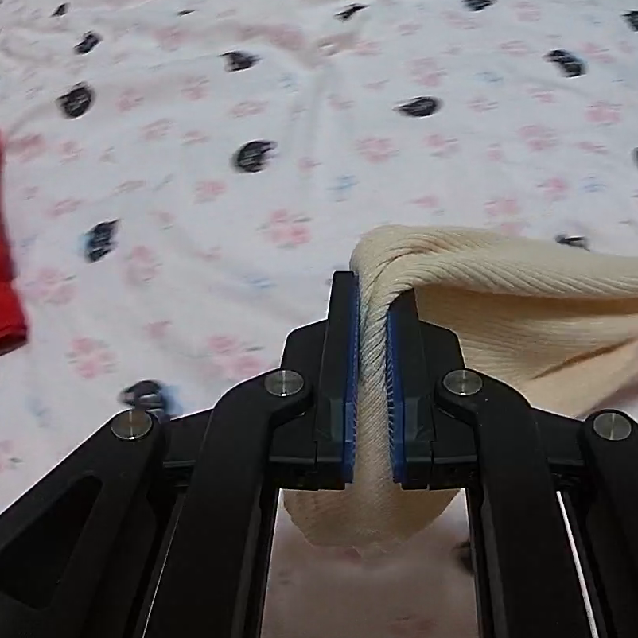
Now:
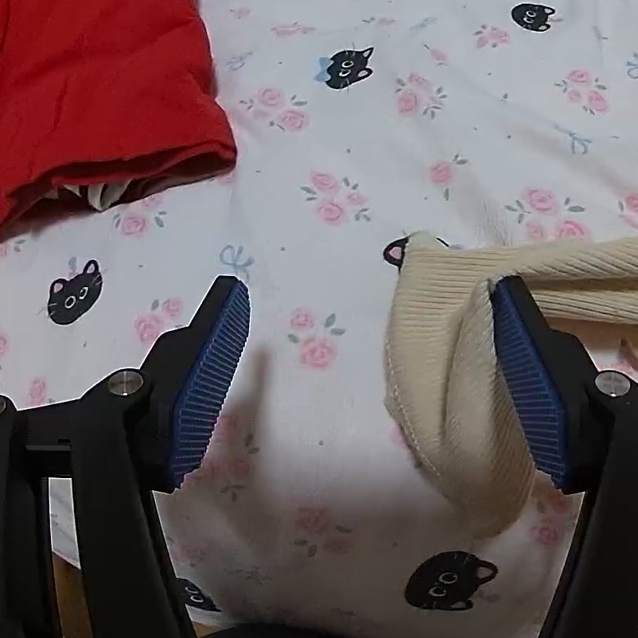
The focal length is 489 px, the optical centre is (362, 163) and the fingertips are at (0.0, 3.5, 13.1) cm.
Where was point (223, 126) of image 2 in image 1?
[14, 311]
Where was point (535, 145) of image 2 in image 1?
[228, 295]
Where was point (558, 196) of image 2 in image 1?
[238, 340]
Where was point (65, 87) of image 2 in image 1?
out of view
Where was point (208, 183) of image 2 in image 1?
[14, 353]
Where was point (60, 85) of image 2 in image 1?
out of view
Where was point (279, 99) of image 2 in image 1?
[54, 277]
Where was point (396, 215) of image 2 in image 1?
[129, 366]
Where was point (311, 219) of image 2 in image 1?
[76, 376]
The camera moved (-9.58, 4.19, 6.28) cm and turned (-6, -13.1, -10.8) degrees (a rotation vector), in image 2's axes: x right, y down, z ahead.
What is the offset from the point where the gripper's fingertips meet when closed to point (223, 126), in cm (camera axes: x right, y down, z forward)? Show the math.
Match in image 1: (14, 311)
Lens distortion: too large to triangulate
Depth: about 20.5 cm
Right of the camera: about -6.0 cm
Down from the camera: about -1.6 cm
From the fingertips = (right, down, depth) - fingertips = (-6.0, -1.6, 20.5) - (0.0, 3.5, 13.1) = (-6.0, -5.1, 7.4) cm
Between the fingers? no
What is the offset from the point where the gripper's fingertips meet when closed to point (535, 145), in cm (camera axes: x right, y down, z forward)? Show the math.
Match in image 1: (228, 295)
Lens distortion: too large to triangulate
Depth: about 19.7 cm
Right of the camera: about 7.3 cm
Down from the camera: about -0.8 cm
From the fingertips = (right, down, depth) - fingertips = (7.3, -0.8, 19.7) - (0.0, 3.5, 13.1) = (7.3, -4.3, 6.6) cm
Between the fingers? no
